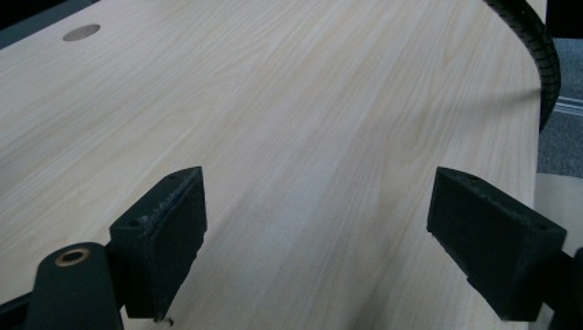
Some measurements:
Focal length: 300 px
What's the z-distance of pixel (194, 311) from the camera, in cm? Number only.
14.5

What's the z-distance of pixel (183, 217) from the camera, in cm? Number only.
8.3

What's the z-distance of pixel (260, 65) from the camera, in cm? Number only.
28.5

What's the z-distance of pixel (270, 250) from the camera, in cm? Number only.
16.1

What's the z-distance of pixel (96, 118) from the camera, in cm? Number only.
26.2

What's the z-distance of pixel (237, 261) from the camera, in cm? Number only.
15.9

